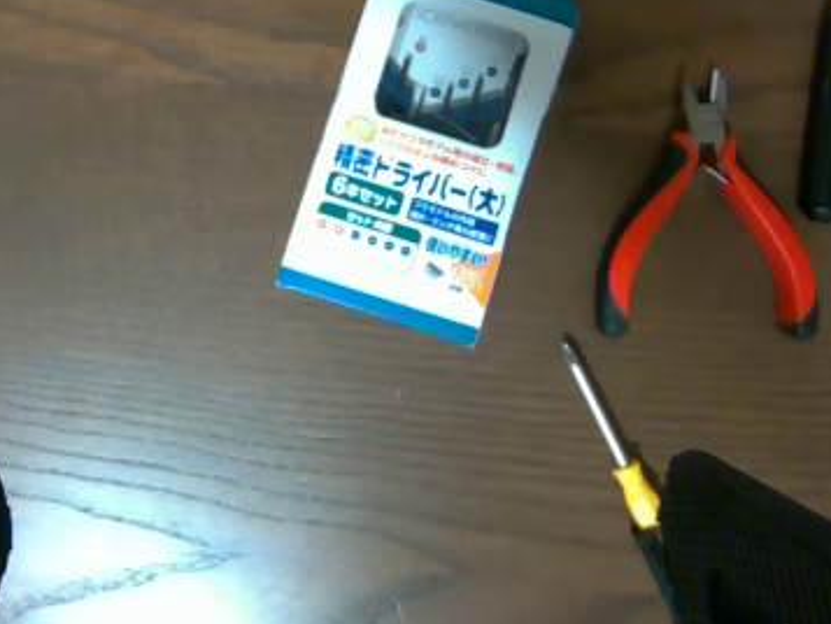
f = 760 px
**Question:** How far vertically does the box near (469, 24) sit from the gripper's forward line, in the gripper's own frame? Answer in mm. Leave out the unit. Use signs: + is down.
**Answer:** -28

**Question:** Which side of the fingers is the box near (469, 24) on, and how far over? Answer in mm. Leave out the unit. Use signs: + is right.
**Answer:** 53

**Question:** Does the TCP fall short of the box near (469, 24) after 100 mm along its heading? Reply YES or NO.
**Answer:** YES.

**Question:** Say whether the arm needs to shift left or right to align with the screwdriver near (829, 145).
**Answer:** right

**Question:** Find the distance between the screwdriver near (829, 145) and the camera. Answer in mm. Leave out the unit.
**Answer:** 285

